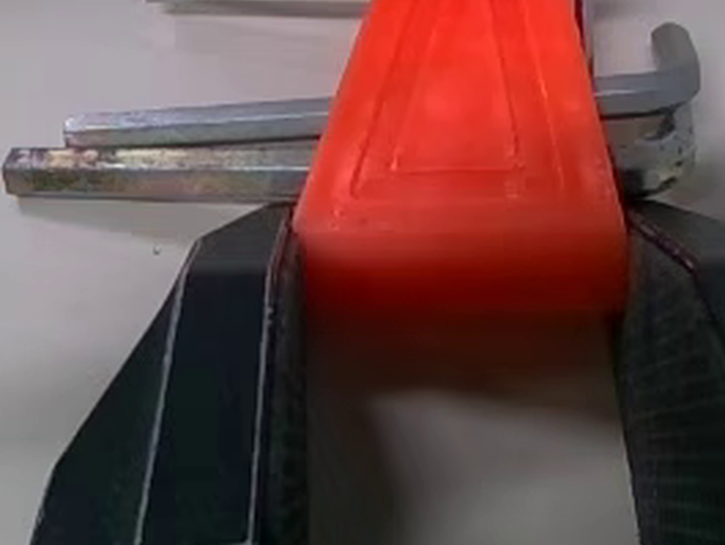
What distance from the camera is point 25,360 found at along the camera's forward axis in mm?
98

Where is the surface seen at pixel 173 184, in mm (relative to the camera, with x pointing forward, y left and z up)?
(101, 18, 8)

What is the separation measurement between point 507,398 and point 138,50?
0.053m

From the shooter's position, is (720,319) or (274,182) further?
(274,182)

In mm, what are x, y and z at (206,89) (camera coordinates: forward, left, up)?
(108, 16, 19)

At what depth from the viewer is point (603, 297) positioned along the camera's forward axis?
85 millimetres

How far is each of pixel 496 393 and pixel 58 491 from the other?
4.4cm

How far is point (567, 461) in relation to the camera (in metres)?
0.095

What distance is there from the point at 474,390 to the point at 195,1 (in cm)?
5.2

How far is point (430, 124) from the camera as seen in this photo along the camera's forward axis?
0.090 m

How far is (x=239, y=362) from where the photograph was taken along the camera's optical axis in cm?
7.0

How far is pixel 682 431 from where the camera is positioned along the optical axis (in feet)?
0.245

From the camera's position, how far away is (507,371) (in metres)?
0.099

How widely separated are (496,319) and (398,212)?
0.069 ft

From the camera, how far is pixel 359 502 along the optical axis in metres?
0.092

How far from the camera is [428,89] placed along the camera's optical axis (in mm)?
92

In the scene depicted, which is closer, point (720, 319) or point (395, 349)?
point (720, 319)

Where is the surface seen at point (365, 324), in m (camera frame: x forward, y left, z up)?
(0.099, 0.000, -0.005)

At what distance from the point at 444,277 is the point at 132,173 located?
0.036 m
